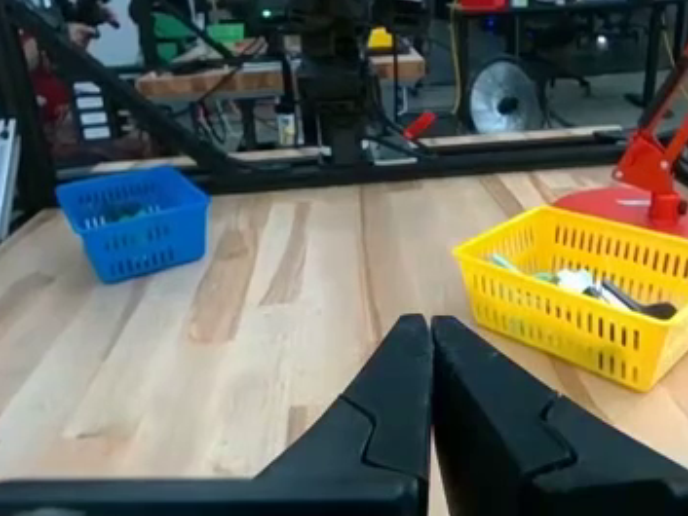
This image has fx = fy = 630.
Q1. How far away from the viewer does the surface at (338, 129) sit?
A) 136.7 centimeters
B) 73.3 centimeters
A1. B)

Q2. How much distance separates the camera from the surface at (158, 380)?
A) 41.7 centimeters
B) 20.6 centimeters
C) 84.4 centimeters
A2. A)

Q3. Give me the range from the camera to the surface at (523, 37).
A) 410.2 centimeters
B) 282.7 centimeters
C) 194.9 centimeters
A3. A)

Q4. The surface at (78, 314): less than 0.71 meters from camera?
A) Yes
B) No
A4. A)

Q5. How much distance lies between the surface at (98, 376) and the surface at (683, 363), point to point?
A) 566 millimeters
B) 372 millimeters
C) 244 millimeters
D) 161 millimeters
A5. B)

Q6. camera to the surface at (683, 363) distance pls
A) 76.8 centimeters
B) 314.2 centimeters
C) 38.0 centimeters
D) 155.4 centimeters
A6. C)

